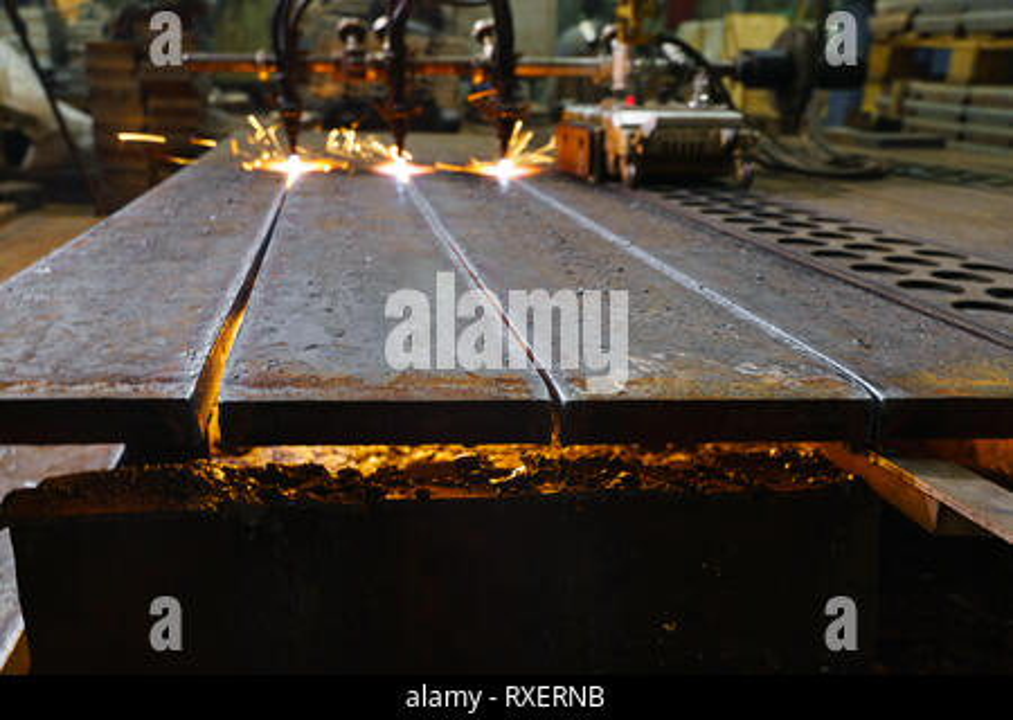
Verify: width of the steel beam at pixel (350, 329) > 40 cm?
no
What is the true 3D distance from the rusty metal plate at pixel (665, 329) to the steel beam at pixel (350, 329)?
25.2 cm
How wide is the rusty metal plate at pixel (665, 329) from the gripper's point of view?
17.7 cm
